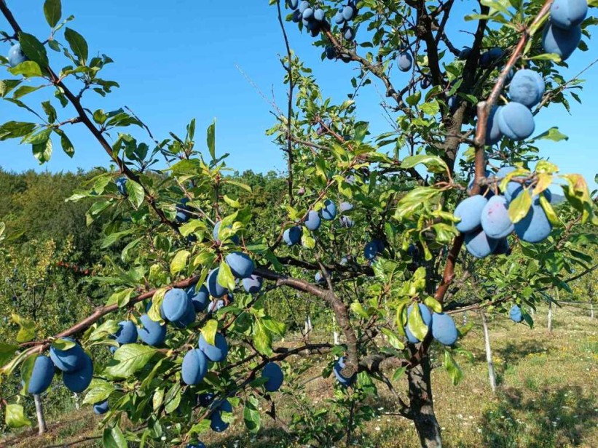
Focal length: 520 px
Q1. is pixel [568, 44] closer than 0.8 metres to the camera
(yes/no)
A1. yes

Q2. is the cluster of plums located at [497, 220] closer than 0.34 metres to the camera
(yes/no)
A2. no

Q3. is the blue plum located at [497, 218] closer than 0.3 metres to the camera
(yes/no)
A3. no

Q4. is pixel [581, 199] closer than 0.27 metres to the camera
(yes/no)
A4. no

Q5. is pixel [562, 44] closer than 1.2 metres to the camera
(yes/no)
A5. yes

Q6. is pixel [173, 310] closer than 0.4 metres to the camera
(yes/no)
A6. no

